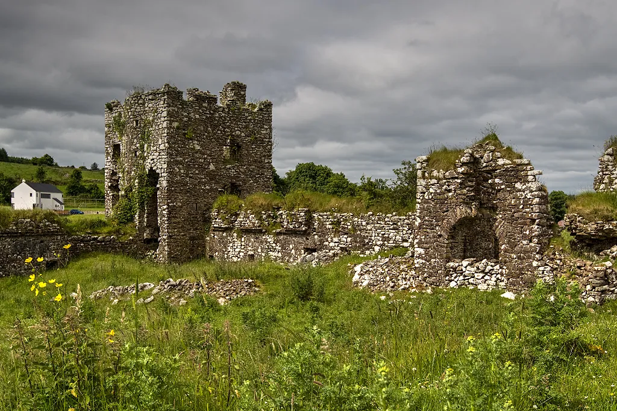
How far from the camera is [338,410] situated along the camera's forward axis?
3.35 metres

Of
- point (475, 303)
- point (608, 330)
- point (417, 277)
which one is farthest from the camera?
point (417, 277)

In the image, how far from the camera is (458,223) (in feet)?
43.6

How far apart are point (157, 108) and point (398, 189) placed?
54.4 ft

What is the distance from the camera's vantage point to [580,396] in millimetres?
4371

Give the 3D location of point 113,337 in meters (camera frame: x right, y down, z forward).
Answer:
(-2.38, 1.62, 5.26)

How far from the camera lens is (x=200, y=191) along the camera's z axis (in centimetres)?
2178

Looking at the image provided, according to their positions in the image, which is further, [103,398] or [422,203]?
[422,203]

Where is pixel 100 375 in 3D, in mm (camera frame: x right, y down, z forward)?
(-2069, 1689, 4285)

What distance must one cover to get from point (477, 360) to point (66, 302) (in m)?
4.69

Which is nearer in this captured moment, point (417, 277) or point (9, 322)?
point (9, 322)

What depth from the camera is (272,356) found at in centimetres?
599

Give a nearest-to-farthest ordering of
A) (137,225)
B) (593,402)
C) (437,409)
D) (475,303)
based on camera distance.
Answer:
(437,409) < (593,402) < (475,303) < (137,225)

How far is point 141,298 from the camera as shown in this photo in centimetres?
1191

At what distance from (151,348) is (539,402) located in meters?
4.09

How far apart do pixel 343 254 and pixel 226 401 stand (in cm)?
1304

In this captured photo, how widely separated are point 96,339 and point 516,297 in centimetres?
954

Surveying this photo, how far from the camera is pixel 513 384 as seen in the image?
3.40 meters

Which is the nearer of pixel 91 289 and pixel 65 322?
pixel 65 322

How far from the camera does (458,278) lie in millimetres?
12633

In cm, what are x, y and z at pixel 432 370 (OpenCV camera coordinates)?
(142, 189, 493)

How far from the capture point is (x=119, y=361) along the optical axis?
423cm

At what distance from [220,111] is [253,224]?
21.7ft
